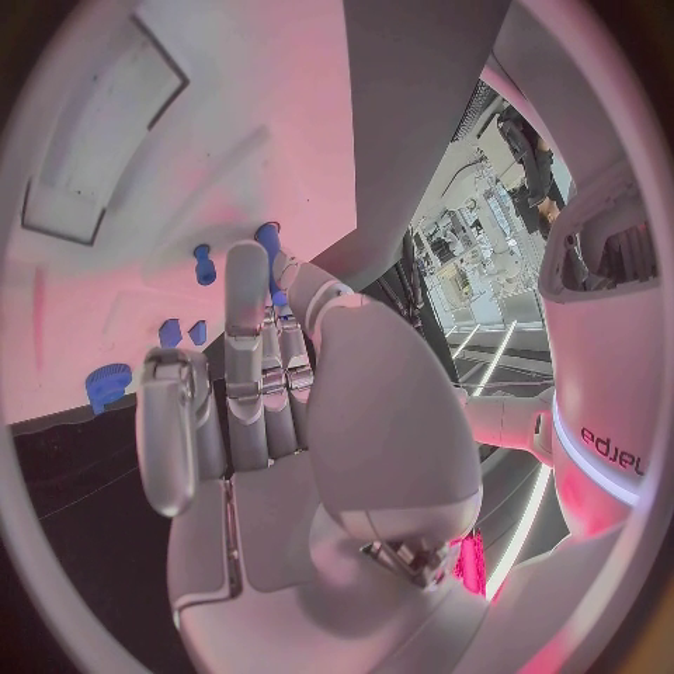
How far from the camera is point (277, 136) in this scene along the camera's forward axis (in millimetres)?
76

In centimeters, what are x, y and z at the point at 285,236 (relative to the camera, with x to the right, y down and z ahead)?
(-3.9, -7.0, 15.6)

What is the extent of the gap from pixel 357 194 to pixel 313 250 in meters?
0.073

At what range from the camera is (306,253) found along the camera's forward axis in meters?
0.207

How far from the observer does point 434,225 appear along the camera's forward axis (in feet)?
8.768

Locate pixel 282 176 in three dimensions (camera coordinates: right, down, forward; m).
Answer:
(-0.029, -0.080, 0.101)

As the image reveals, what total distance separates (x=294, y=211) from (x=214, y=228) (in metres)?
0.062

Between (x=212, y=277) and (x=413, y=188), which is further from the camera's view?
(x=413, y=188)

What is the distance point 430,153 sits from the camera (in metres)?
0.152

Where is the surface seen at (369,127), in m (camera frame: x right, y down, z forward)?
(0.027, -0.115, 0.097)

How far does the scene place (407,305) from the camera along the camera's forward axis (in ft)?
2.111

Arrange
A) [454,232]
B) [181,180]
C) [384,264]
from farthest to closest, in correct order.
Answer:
[454,232] → [384,264] → [181,180]

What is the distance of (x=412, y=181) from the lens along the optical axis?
0.619 ft

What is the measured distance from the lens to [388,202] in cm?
20.9

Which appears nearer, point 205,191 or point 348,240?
point 205,191

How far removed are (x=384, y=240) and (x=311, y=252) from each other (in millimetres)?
181

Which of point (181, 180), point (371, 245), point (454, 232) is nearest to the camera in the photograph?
point (181, 180)

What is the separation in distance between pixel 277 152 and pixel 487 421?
501mm

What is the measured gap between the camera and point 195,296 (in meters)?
0.140

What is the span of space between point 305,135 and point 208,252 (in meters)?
0.087

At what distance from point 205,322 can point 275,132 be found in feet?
0.578

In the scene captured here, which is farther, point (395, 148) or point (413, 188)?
point (413, 188)

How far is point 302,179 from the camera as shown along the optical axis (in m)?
0.112
